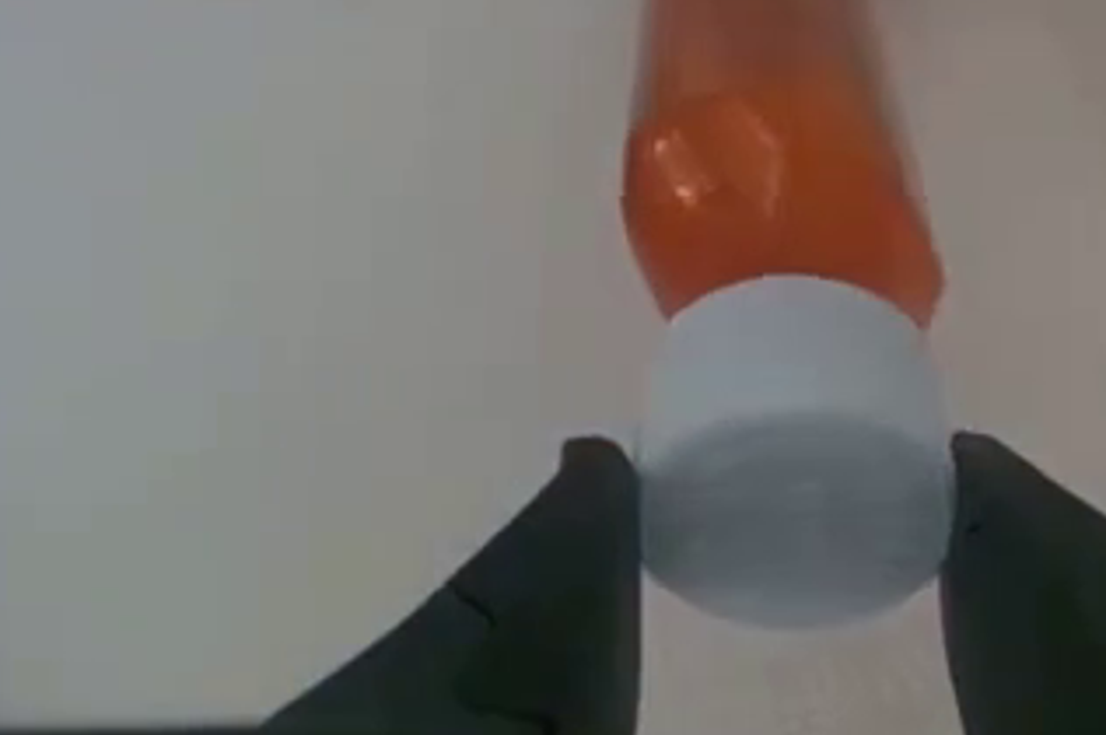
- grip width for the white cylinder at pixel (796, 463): 2.5 cm
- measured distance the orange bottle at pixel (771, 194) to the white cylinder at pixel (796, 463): 2.9 cm
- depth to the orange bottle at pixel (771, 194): 10.8 cm
